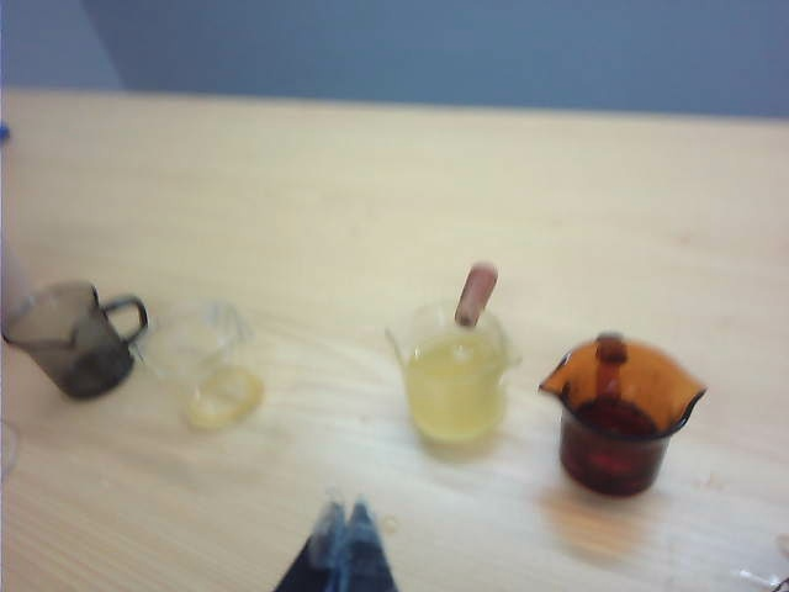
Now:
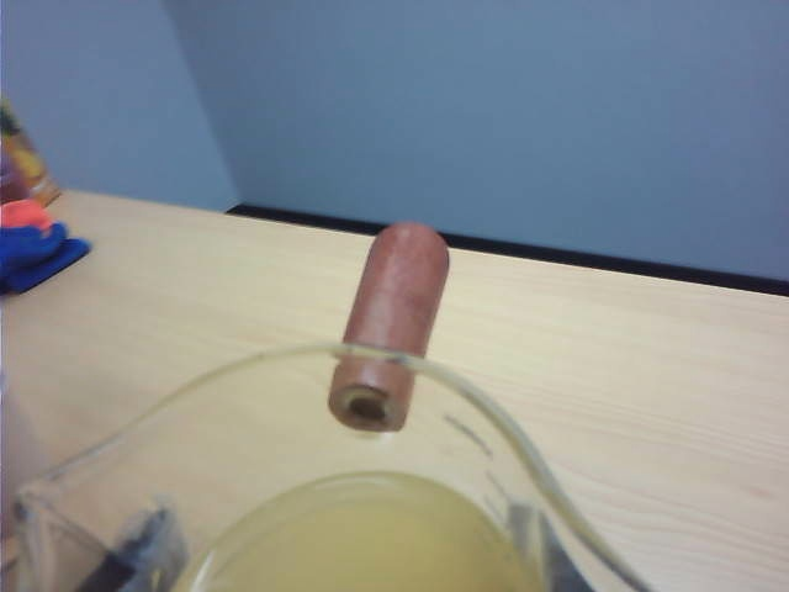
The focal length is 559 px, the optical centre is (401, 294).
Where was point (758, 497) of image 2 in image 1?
[556, 229]
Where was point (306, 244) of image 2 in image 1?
[218, 109]
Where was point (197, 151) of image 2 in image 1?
[84, 57]
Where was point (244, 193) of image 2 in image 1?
hidden
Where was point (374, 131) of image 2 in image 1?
[272, 26]
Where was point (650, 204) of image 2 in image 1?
[538, 89]
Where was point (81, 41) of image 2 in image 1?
out of view
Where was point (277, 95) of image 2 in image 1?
out of view
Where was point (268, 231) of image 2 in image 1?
[180, 102]
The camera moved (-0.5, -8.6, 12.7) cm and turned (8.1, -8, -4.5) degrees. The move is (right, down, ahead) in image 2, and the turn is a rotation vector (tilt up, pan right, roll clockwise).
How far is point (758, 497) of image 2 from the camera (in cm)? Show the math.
Same point in image 1: (556, 229)
Lens distortion: small
Corrected for the turn = (556, 229) rotated by (-8.1, 8, 4.5) degrees = (645, 323)
Parallax in y = 323 - 497 = -174 px
Pixels from centre = 323 - 294 = 29 px
Depth = (focal length * move down - pixels from centre * move ahead) / parallax = (559 * (-8.6) - 29 * 12.7) / (-174) = (-4807.4 - 368.3) / (-174) = -5175.7 / (-174) = 29.7 cm
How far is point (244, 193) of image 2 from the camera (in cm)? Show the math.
Same point in image 1: hidden, so can't triangulate
Depth ≈ 261.9 cm
